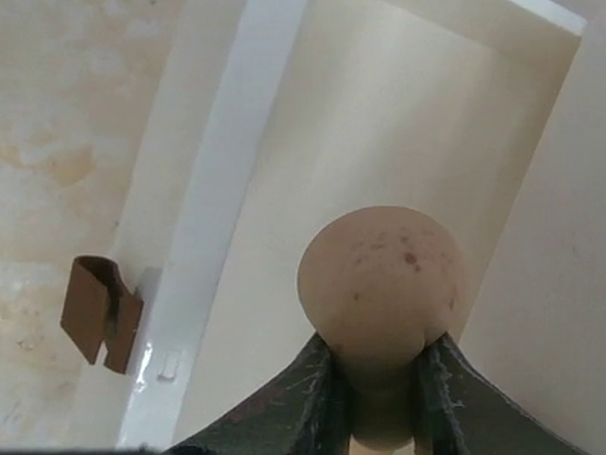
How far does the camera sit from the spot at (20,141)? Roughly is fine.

Approximately 285mm

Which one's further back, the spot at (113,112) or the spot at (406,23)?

The spot at (113,112)

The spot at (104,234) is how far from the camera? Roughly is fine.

Approximately 307mm

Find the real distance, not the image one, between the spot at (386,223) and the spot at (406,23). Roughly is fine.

Approximately 134mm

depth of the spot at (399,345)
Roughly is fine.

Approximately 118mm

